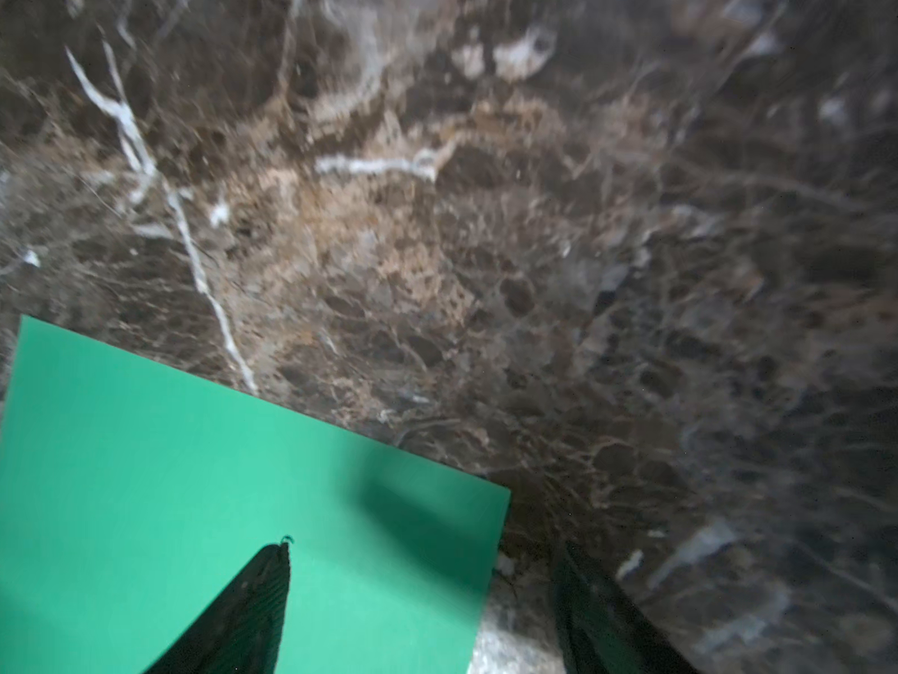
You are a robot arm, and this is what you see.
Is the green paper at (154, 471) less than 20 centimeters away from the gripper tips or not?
Yes

